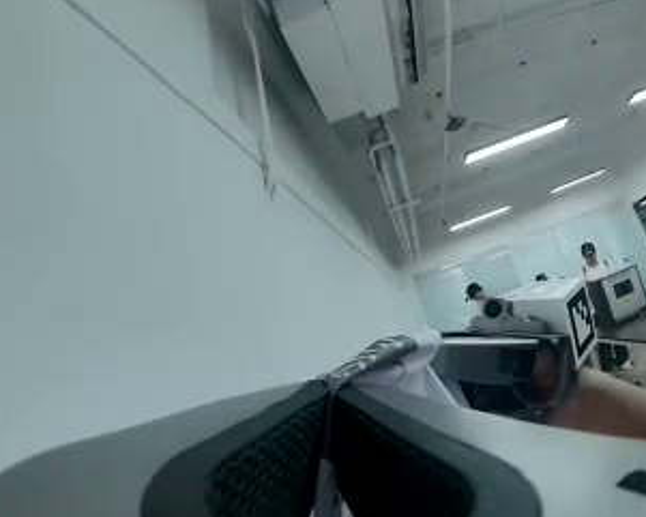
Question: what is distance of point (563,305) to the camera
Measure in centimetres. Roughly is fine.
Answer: ~23 cm

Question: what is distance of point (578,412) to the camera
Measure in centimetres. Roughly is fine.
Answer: ~24 cm

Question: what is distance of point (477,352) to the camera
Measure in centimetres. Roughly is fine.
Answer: ~21 cm

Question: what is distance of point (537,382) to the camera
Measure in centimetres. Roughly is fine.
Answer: ~22 cm

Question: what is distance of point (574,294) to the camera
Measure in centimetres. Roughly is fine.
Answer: ~24 cm

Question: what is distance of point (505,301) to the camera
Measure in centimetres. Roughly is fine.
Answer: ~28 cm

